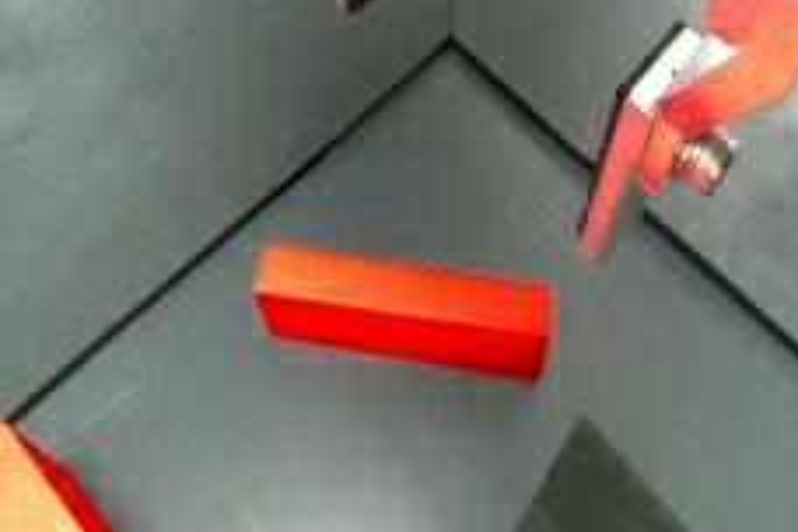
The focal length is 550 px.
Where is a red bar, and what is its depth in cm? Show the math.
Pixel: (379, 306)
Opposite edges: (258, 286), (548, 334)
Apparent size = √((548 - 258)² + (334 - 286)²) = 294 px
Physical size ≈ 14.6 cm
Depth = focal length · physical size / apparent size = 550 · 14.6 / 294 = 27.3 cm
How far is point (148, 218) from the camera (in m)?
0.31
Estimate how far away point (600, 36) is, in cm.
35.1
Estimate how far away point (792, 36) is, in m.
0.09
